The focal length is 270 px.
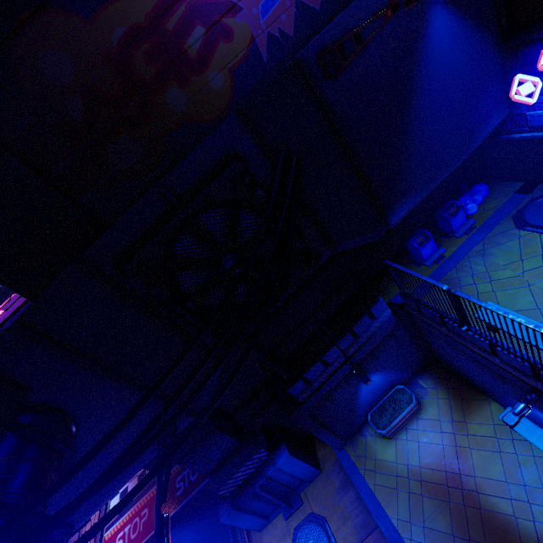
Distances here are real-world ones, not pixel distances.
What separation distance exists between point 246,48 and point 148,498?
25.2 metres

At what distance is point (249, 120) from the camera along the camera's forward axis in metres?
7.42

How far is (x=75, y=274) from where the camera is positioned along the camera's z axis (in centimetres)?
708

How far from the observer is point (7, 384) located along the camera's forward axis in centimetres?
620

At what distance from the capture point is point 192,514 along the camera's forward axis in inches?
613

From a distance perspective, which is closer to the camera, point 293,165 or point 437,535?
point 293,165

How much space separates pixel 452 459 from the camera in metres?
10.2

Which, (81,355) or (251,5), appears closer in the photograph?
(81,355)

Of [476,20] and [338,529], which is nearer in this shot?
[476,20]

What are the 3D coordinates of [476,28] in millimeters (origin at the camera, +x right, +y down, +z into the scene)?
(5589, -6631, 7406)

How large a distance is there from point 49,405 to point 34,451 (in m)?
1.16

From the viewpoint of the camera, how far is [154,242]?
6.85m

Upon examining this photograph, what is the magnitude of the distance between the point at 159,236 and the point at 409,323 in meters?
10.0

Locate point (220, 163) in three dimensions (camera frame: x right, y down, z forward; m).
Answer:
(-1.39, -2.94, 7.37)

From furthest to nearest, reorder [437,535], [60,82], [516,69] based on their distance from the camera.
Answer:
[437,535]
[516,69]
[60,82]

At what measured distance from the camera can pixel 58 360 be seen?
259 inches

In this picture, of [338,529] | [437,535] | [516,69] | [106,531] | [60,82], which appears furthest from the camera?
[106,531]

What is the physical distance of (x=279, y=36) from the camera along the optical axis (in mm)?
7941

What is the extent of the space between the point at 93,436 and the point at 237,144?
360 inches

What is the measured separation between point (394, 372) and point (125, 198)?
12605 millimetres

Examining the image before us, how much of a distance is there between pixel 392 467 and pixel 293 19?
16.3 m

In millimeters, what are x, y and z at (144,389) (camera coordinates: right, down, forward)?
(-3590, 3326, 7684)

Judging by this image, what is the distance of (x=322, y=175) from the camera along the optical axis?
8031 mm
